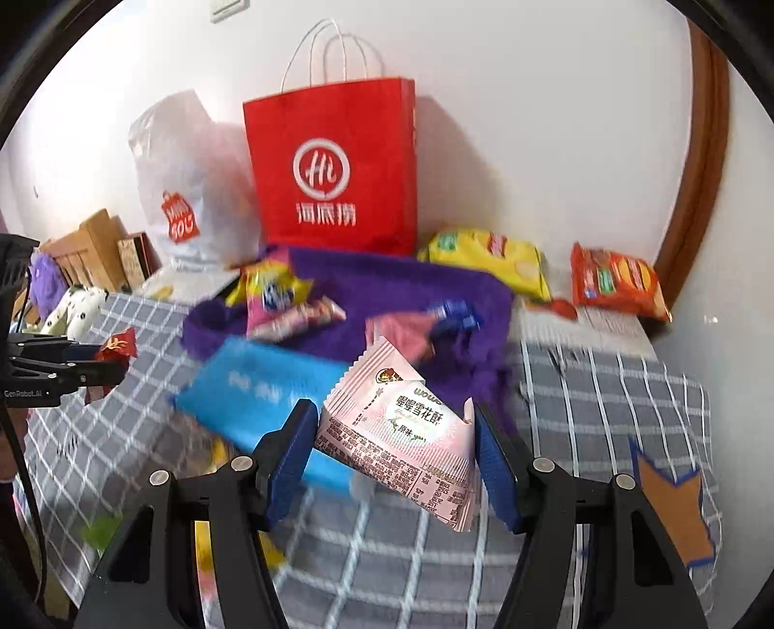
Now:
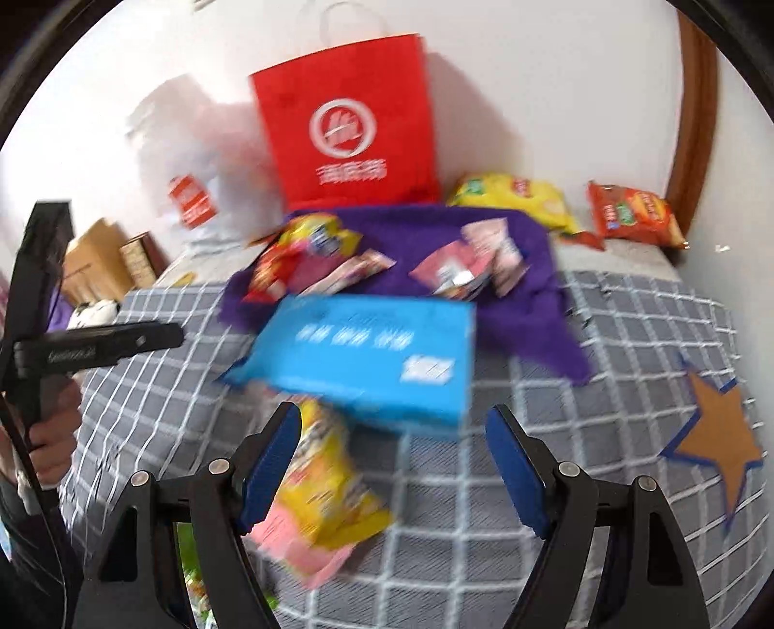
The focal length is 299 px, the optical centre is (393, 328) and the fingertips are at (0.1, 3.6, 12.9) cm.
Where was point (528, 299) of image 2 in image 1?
[467, 373]
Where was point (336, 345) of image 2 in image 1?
[258, 396]
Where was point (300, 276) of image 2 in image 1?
[253, 315]
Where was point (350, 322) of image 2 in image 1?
[273, 377]
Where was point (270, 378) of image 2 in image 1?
[197, 415]
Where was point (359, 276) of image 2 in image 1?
[308, 325]
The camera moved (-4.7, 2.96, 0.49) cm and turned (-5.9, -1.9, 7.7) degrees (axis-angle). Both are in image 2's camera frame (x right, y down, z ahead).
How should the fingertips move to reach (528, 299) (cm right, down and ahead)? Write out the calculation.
Same point in image 1: (467, 373)
Lens distortion: too large to triangulate
Depth by eye ≈ 26.2 cm
Right of the camera ≈ 12.8 cm
Down from the camera ≈ -2.7 cm
From the fingertips = (right, down, depth) − fingertips = (12.8, -2.7, 26.2) − (0.1, 3.6, 12.9) = (12.7, -6.3, 13.3) cm
Is that point where the fingertips would close? no
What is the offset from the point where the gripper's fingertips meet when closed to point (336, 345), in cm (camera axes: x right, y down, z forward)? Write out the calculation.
Same point in image 1: (258, 396)
Lens distortion: too large to triangulate
Depth by eye ≈ 19.3 cm
Right of the camera = (x − centre x) × depth / focal length = (336 − 393) × 19.3 / 299 = -3.7 cm
Down from the camera = (y − centre y) × depth / focal length = (345 − 328) × 19.3 / 299 = 1.1 cm
From the fingertips = (right, down, depth) − fingertips = (-3.7, 1.1, 19.3) − (0.1, 3.6, 12.9) = (-3.8, -2.5, 6.4) cm
Is that point where the fingertips would close? no
